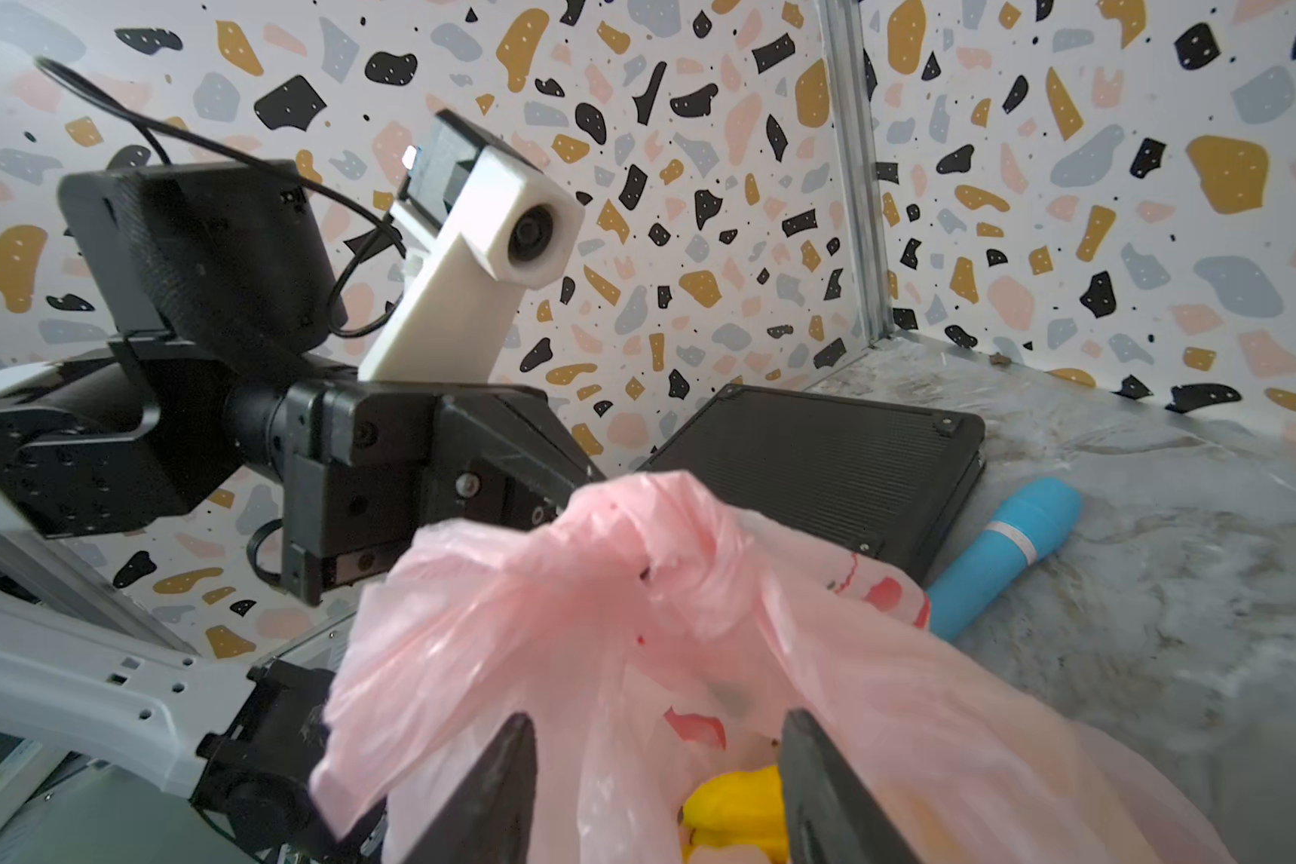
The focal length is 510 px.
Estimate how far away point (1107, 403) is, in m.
0.488
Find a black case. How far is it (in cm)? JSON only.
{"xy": [863, 473], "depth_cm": 43.8}
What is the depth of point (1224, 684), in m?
0.290
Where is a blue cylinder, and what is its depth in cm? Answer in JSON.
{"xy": [1034, 519], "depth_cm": 37.2}
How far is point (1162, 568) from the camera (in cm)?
35.2
